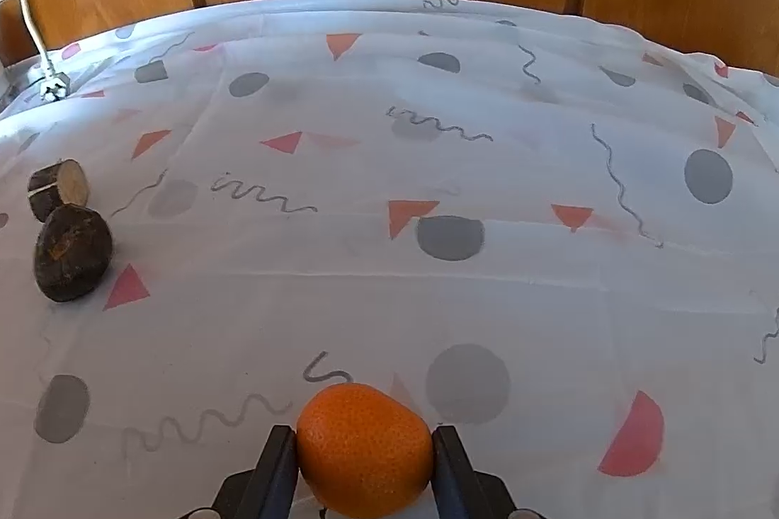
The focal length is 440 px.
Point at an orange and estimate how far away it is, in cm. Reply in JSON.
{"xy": [365, 454], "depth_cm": 10.6}
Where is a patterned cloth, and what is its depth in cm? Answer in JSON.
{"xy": [582, 241], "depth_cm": 18.7}
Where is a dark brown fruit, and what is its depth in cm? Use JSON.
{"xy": [74, 241], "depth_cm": 17.5}
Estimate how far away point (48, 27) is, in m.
0.358
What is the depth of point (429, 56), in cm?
26.4
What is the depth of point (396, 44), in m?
0.264
